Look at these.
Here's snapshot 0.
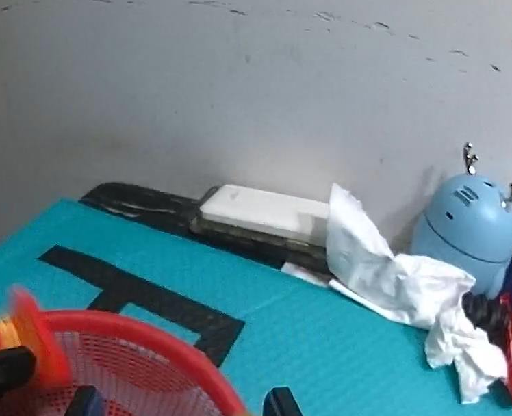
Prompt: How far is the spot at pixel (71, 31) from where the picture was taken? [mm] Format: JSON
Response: {"answer_mm": 383}

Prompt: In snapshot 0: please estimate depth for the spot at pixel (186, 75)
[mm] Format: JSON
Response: {"answer_mm": 377}

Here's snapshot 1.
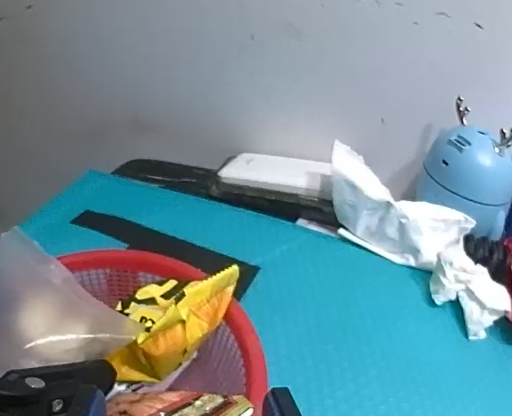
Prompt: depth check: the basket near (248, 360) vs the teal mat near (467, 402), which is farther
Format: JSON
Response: {"answer": "teal mat"}

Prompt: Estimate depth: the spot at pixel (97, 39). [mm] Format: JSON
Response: {"answer_mm": 436}

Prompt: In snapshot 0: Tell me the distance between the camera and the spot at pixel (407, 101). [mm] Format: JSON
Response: {"answer_mm": 325}

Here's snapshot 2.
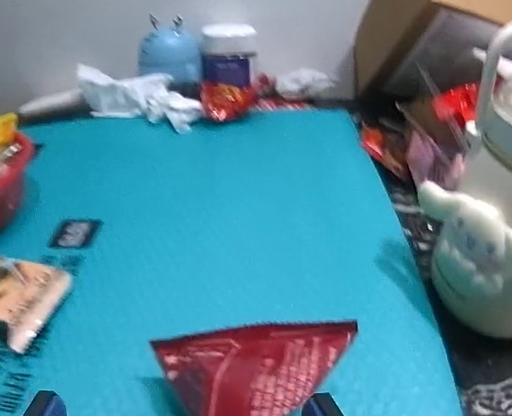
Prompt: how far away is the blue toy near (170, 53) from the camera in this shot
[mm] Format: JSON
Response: {"answer_mm": 503}

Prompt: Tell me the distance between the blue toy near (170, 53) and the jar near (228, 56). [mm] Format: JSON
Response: {"answer_mm": 73}

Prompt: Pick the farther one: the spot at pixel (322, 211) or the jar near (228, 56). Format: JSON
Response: {"answer": "jar near (228, 56)"}

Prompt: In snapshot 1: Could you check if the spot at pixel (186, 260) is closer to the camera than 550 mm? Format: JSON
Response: {"answer": true}

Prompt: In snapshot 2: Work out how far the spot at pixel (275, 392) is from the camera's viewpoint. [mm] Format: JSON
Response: {"answer_mm": 150}

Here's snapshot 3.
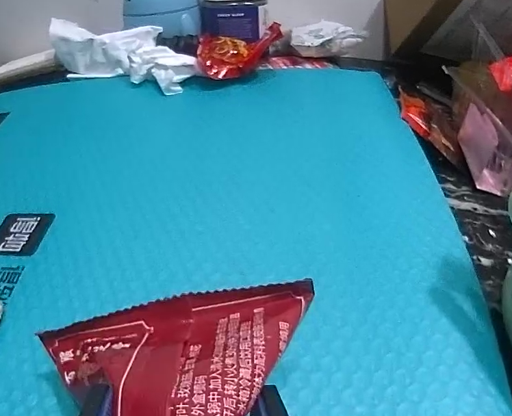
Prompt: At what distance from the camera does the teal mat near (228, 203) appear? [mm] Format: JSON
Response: {"answer_mm": 244}

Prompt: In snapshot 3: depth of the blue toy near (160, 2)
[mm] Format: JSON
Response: {"answer_mm": 391}

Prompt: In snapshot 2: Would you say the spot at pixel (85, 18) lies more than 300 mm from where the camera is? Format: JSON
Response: {"answer": true}

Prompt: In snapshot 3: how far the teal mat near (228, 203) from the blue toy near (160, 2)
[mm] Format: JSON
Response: {"answer_mm": 269}

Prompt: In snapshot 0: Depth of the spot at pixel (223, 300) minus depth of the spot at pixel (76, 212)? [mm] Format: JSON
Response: {"answer_mm": -71}

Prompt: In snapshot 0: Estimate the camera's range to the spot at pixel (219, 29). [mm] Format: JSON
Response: {"answer_mm": 345}

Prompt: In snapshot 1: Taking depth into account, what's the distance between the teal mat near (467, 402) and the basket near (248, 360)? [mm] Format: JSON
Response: {"answer_mm": 153}

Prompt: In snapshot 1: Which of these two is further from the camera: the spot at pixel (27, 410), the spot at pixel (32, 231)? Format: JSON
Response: {"answer": "spot at pixel (32, 231)"}

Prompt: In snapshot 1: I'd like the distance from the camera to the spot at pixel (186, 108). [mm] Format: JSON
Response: {"answer_mm": 448}

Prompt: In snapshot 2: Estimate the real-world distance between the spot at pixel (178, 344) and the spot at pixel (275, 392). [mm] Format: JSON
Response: {"answer_mm": 61}

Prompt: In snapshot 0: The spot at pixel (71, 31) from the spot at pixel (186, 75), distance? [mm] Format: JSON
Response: {"answer_mm": 138}

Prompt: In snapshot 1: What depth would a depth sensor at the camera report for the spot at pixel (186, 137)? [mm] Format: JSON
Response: {"answer_mm": 467}

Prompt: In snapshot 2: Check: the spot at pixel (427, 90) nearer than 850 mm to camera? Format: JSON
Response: {"answer": true}

